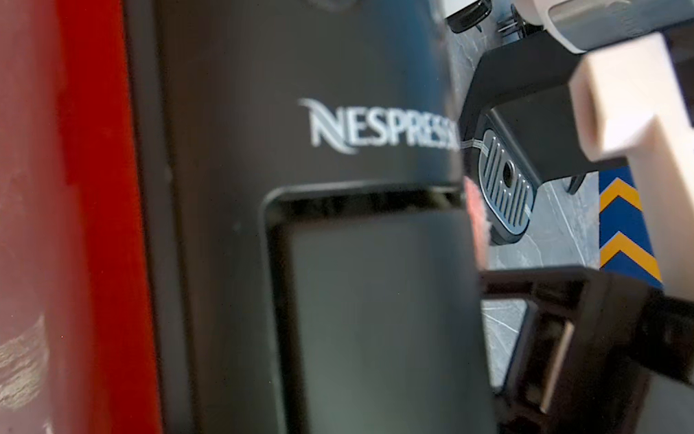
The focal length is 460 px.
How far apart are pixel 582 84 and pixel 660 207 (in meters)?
0.047

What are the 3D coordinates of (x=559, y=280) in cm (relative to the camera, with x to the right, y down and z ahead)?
(6.8, 2.0, 17.4)

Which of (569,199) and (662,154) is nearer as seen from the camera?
(662,154)

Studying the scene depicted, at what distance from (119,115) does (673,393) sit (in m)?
0.146

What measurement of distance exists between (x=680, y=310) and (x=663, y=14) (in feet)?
0.466

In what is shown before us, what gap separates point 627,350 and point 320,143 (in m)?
0.141

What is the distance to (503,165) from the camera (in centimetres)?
49.9

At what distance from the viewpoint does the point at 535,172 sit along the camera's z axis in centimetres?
54.0

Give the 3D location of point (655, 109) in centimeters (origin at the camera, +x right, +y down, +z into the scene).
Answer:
(9.5, -3.2, 17.6)

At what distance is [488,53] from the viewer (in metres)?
0.549

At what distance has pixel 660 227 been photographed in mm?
183

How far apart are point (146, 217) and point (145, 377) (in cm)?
2.1

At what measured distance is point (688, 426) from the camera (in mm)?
137

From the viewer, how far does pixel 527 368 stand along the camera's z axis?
176 millimetres

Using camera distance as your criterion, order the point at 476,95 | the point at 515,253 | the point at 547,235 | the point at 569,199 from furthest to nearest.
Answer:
1. the point at 569,199
2. the point at 547,235
3. the point at 515,253
4. the point at 476,95

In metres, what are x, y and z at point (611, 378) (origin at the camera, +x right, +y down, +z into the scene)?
(0.076, 0.046, 0.161)

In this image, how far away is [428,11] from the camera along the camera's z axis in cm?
7.6

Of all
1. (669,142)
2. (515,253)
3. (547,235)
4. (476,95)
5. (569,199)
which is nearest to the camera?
(669,142)

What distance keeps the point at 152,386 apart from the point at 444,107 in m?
0.058

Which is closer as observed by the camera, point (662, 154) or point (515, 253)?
point (662, 154)

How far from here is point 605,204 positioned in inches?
33.18

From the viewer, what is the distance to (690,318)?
14.5 centimetres
